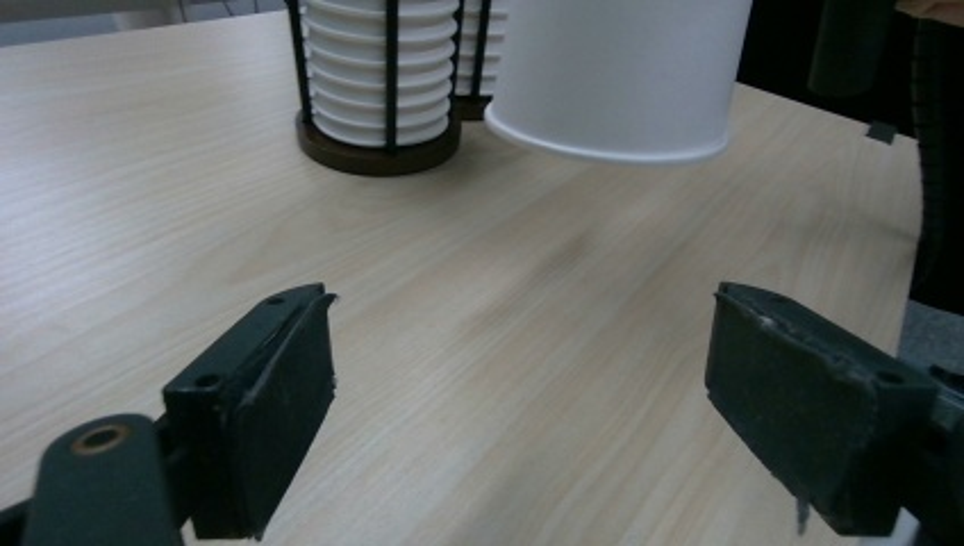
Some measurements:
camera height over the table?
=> 15.6 centimetres
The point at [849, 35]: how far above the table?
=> 10.9 centimetres
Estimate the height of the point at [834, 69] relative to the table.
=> 9.5 centimetres
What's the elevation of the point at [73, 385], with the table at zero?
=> 0.0 centimetres
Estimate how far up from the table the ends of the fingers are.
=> 7.6 centimetres
